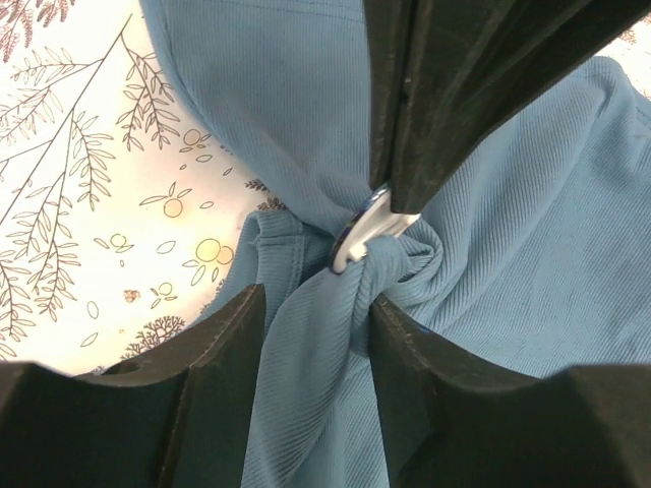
Query: What about the garment at pixel x=521, y=263, within 10 in of the jaw tips? Answer yes or no.
Result: yes
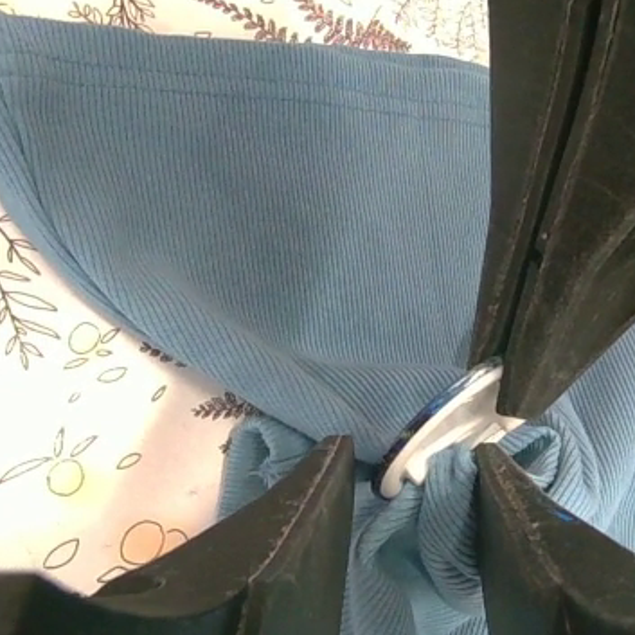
Query: What about the garment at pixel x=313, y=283, within 1 in of the jaw tips? Answer yes or no.
Result: no
